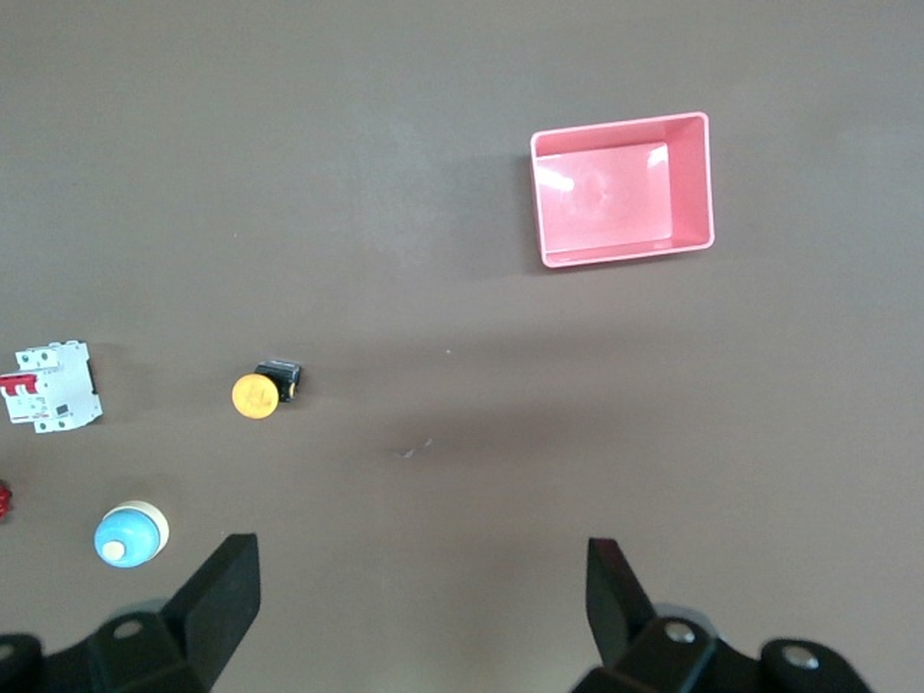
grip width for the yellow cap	4.1 centimetres
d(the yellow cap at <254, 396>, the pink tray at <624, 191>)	38.5 centimetres
